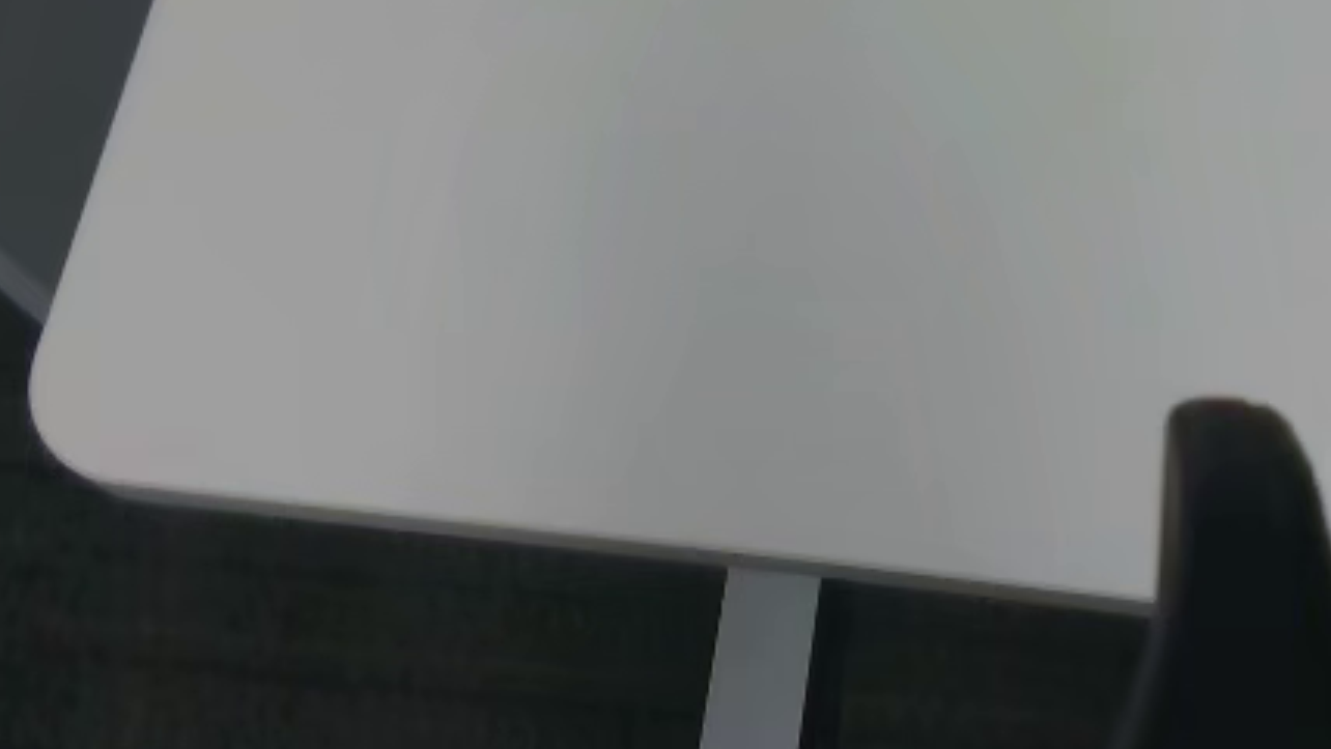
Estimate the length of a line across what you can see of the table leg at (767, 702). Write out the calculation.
Actual size ≈ 5.8 cm
Edge pixels: (711, 694), (800, 708)
Size in pixels = √((800 - 711)² + (708 - 694)²) = 90 px
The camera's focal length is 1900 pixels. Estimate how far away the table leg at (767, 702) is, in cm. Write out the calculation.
Depth = focal length · actual size / size in pixels = 1900 · 5.8 / 90 = 122.4 cm
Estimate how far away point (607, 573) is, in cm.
132.9
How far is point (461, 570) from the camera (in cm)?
133.2
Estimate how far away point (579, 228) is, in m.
0.498
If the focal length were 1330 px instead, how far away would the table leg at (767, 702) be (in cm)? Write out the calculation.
Depth = focal length · actual size / size in pixels = 1330 · 5.8 / 90 = 85.7 cm
